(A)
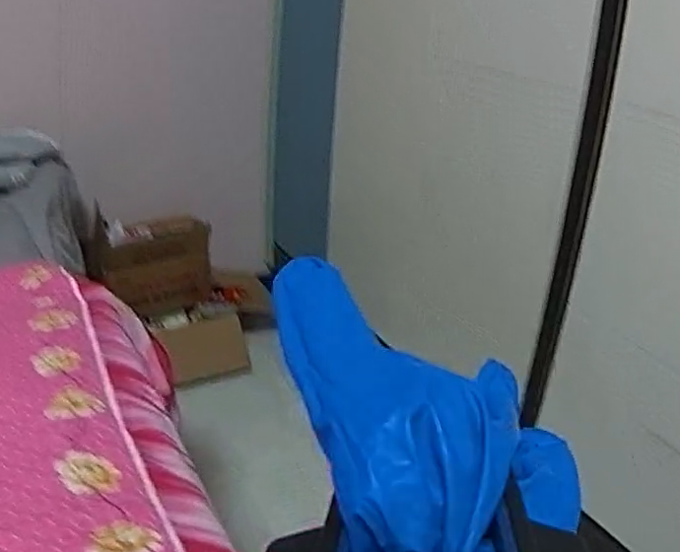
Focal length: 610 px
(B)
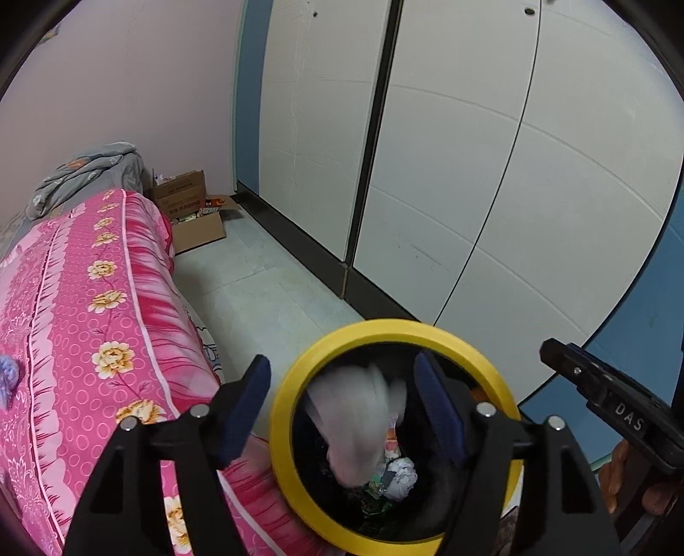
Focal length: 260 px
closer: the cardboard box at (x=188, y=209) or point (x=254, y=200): the cardboard box at (x=188, y=209)
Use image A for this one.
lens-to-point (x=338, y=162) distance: 144.6 cm
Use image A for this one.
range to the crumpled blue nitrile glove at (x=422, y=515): 9.5 cm
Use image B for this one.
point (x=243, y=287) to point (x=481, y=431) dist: 112.8 cm
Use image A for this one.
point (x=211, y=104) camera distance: 166.3 cm
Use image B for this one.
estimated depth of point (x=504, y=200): 46.1 cm
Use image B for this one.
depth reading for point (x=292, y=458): 18.6 cm
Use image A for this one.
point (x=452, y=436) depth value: 10.8 cm
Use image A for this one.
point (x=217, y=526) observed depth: 44.7 cm
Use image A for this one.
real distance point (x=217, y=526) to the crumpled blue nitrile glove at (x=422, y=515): 40.2 cm
